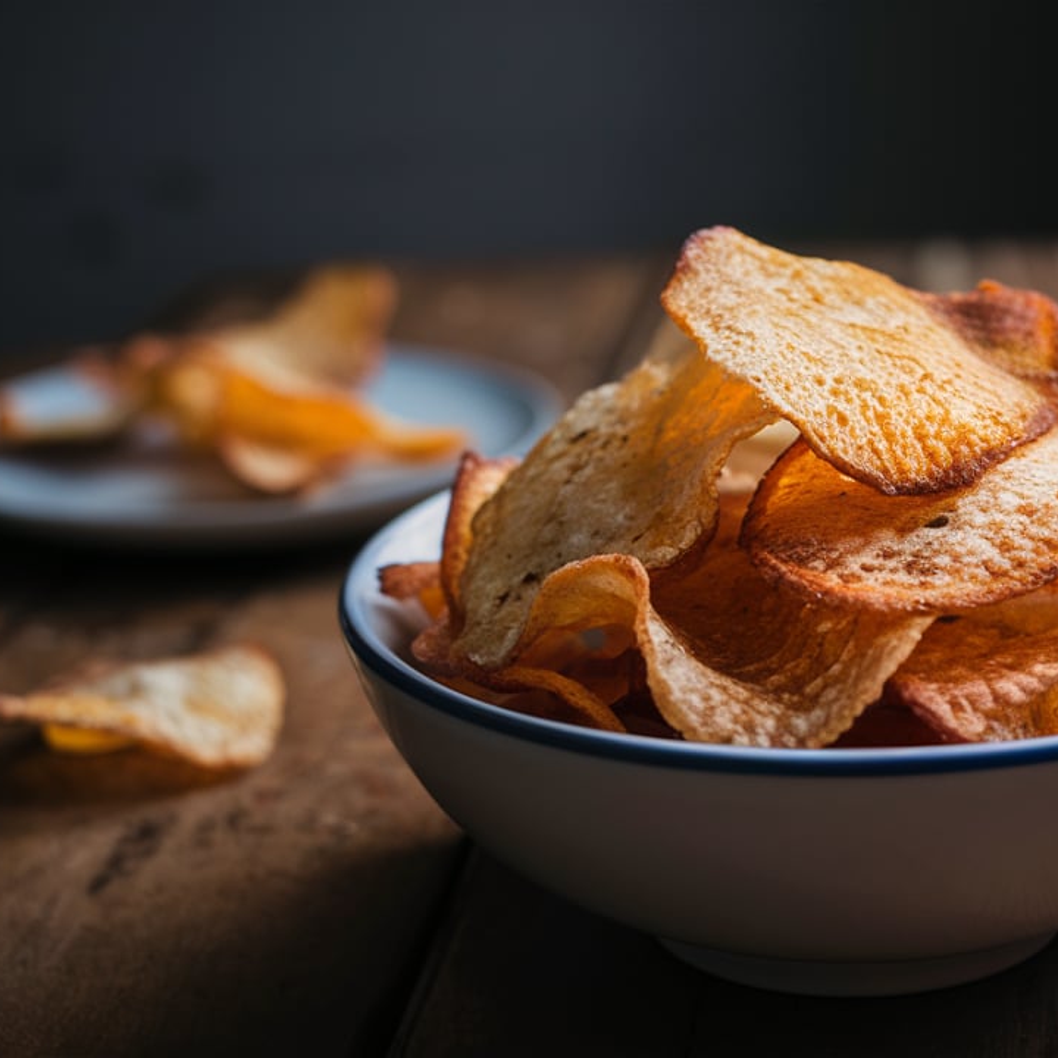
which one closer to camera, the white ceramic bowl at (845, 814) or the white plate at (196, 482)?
Looks like the white ceramic bowl.

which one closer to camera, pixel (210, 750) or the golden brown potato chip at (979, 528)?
Looks like the golden brown potato chip at (979, 528).

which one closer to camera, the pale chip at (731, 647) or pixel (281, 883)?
Looks like the pale chip at (731, 647).

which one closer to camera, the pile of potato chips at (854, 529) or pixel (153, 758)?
Looks like the pile of potato chips at (854, 529).

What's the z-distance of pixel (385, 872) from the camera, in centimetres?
49.0 cm.

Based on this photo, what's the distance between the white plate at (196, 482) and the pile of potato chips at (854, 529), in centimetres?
Looks like 34.8 cm.

